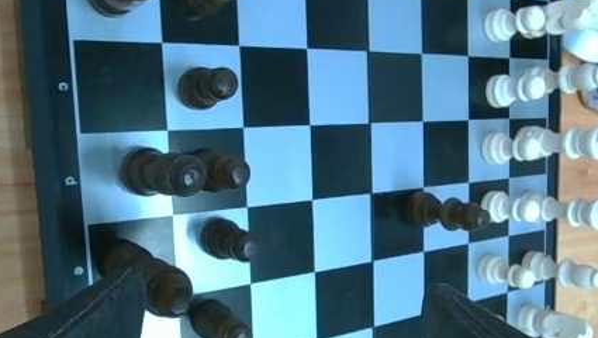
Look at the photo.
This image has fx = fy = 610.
**Question:** Of the spot at (334,71) and the spot at (176,138), which sits deeper in the scene? Tell me briefly.
**Answer:** the spot at (334,71)

**Question:** Estimate the camera's range to the spot at (542,244). Use m. Answer in a sentence.
**Answer:** It's about 0.348 m away.

**Question:** So how far away from us is the spot at (424,242) in this picture? Use m. Answer in a sentence.
**Answer:** I'd say 0.296 m.

**Question:** As seen in the photo, which lies farther from the camera: the spot at (579,183) or the spot at (225,244)? Answer in a sentence.
**Answer:** The spot at (579,183) sits farther back.

**Question:** Estimate the camera's range to the spot at (279,42). Use m. Answer in a sentence.
**Answer:** I'd estimate 0.249 m.

**Question:** How far is the spot at (334,71) to the spot at (225,244)? Use m. Tell me briefly.
**Answer:** Just about 0.091 m.

**Question:** how far is it the spot at (424,242) to the spot at (279,42)
Use m. Tell me briefly.
**Answer:** Somewhere around 0.121 m.

**Question:** Between the spot at (176,138) and the spot at (542,244), how far is it? Use m. Tell me briefly.
**Answer:** 0.228 m or so.

